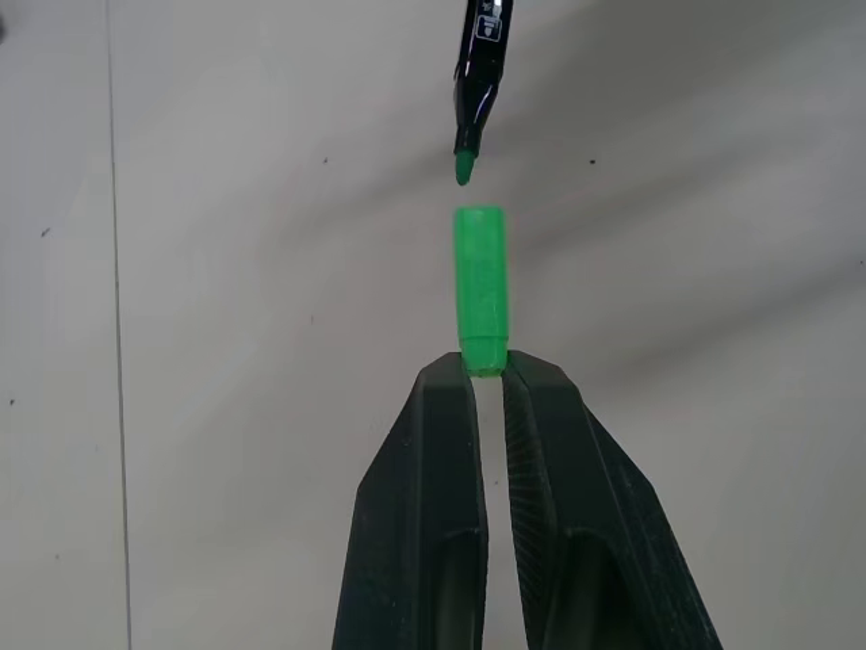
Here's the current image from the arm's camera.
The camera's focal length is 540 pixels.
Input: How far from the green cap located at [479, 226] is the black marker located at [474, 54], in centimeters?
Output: 4.8 cm
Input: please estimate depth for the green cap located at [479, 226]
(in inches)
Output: 3.9 in
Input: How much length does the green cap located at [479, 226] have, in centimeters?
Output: 3.2 cm
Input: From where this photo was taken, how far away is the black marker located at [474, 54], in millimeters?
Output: 120 mm
